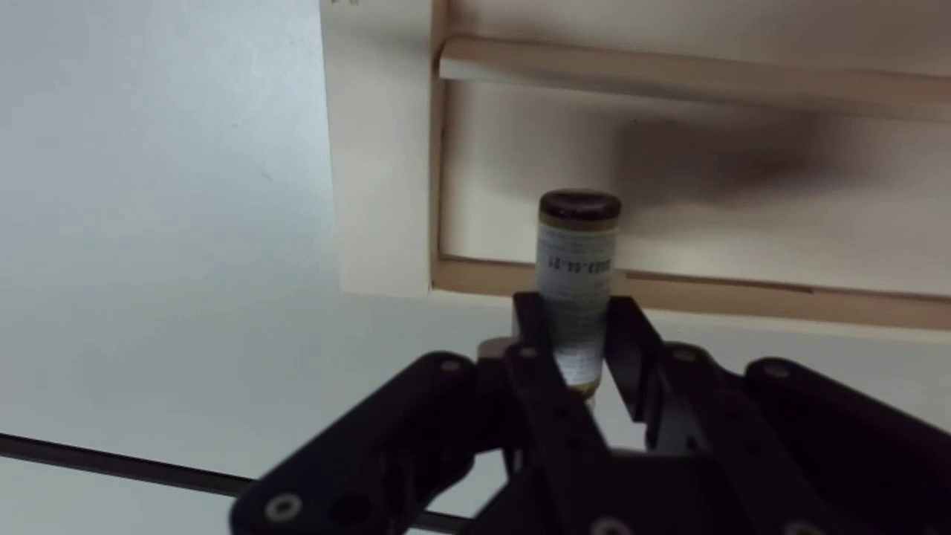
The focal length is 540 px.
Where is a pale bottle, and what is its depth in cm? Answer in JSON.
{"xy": [577, 256], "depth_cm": 15.7}
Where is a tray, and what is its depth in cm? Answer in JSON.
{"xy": [383, 186], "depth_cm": 19.7}
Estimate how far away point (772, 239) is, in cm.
22.1
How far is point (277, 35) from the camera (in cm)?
19.4
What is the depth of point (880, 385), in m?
0.26
